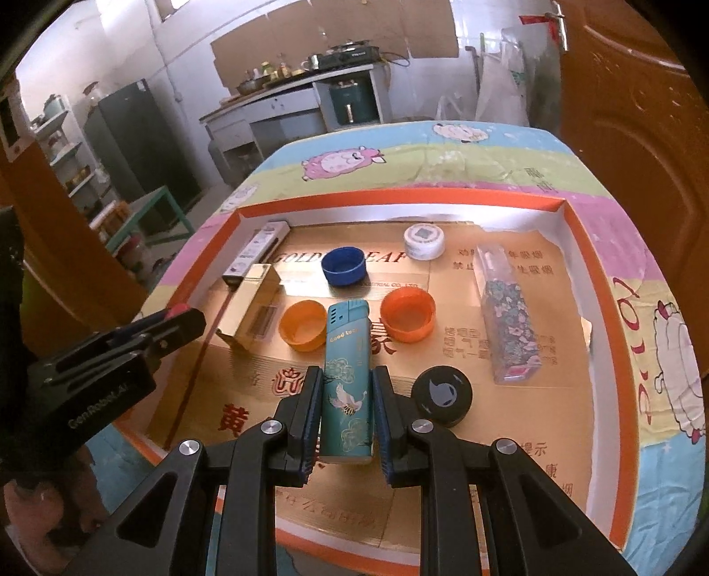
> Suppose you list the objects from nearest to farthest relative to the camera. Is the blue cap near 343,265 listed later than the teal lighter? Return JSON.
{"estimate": "yes"}
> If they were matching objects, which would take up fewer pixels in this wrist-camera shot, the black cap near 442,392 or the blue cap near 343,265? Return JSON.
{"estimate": "the blue cap"}
